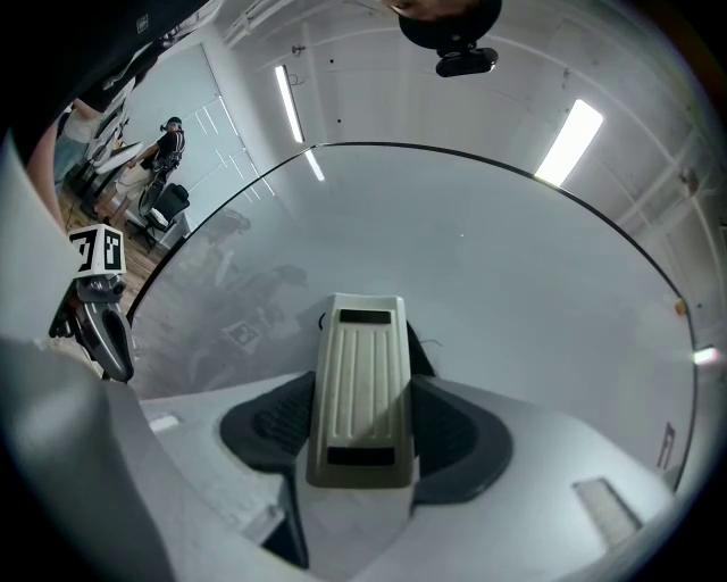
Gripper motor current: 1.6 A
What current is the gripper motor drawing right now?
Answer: 1.6 A
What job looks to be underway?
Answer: Apparently wiping or handling an eraser-like block at a whiteboard-like surface.
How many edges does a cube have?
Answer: A cube has twelve edges.
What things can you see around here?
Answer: A ribbed pale block, dark gripper fingers, a glossy whitish surface, ceiling lights, people, a black-and-white marker cube, a chair.
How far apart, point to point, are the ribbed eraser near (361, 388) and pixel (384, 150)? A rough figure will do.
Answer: The distance separating the ribbed eraser near (361, 388) and pixel (384, 150) is roughly 531 millimeters.
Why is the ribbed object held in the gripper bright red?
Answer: It isn't red; it's a pale cream colour.
